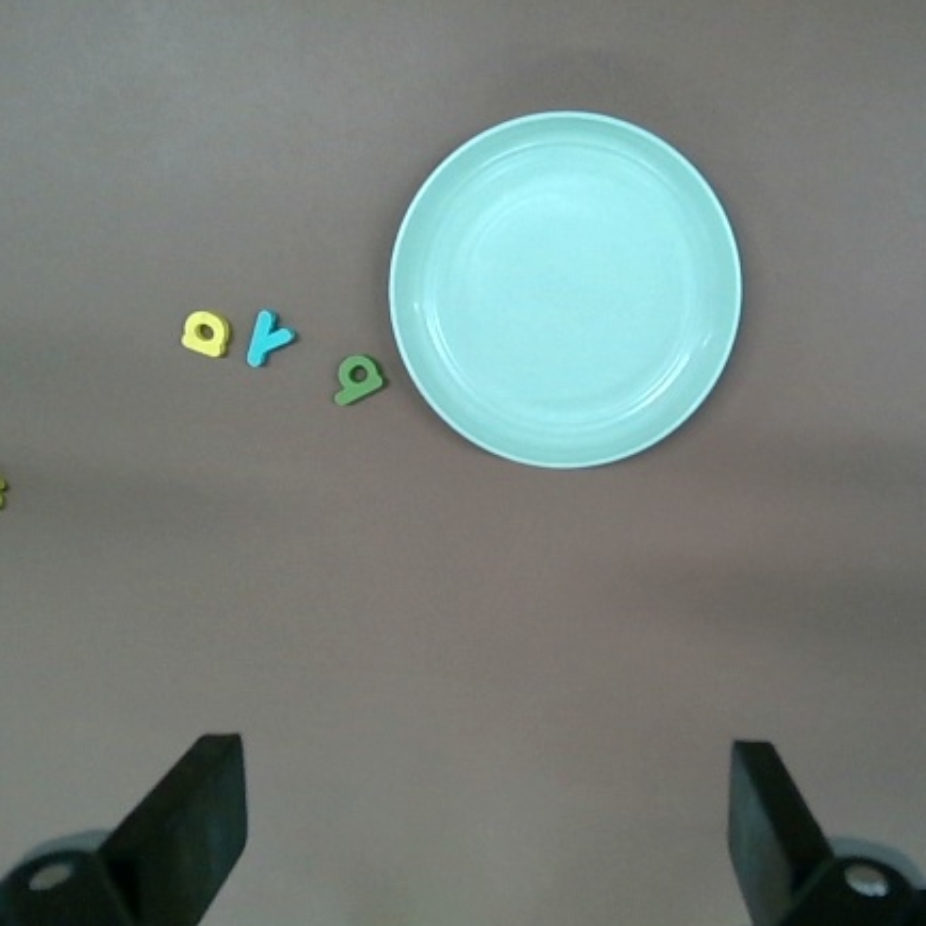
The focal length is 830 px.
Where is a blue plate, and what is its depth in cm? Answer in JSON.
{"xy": [566, 257], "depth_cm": 47.9}
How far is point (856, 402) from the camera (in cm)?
49.9
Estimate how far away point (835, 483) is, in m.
0.51
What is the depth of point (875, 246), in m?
0.47
